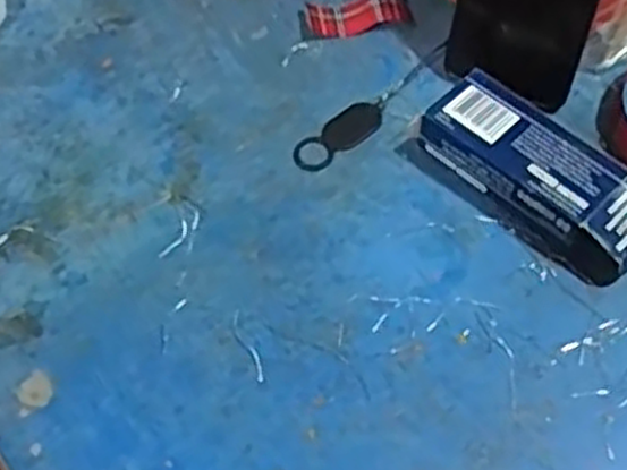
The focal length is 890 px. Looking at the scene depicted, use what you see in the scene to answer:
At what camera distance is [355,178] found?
1.723 feet

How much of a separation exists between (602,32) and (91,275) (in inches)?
13.20

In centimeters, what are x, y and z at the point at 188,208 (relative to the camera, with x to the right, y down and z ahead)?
(-7.2, -1.4, 52.0)

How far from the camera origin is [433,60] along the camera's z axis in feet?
1.844

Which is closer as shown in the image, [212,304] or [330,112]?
[212,304]

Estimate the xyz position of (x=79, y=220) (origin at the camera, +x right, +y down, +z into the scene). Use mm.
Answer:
(-134, -8, 521)

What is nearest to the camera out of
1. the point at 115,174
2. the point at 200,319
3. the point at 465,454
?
the point at 465,454

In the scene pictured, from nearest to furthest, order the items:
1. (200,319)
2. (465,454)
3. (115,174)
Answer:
(465,454) → (200,319) → (115,174)

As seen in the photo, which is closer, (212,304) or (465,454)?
(465,454)

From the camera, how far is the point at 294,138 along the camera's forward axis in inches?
21.29

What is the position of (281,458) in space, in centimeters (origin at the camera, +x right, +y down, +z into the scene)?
(-1.6, 11.2, 43.8)

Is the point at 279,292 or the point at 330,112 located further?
the point at 330,112

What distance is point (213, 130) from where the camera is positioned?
1.808 feet

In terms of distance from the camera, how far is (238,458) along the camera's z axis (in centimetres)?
44.0

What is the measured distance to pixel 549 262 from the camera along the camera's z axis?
19.19 inches

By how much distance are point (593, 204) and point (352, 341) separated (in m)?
0.147

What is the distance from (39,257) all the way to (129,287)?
0.180 ft

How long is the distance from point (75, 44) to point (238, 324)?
23.3 centimetres

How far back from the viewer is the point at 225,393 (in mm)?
461

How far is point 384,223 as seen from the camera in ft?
1.664

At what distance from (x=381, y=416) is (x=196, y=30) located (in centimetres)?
28.7

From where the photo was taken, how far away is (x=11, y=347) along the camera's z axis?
1.580 feet

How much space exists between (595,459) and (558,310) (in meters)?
0.083
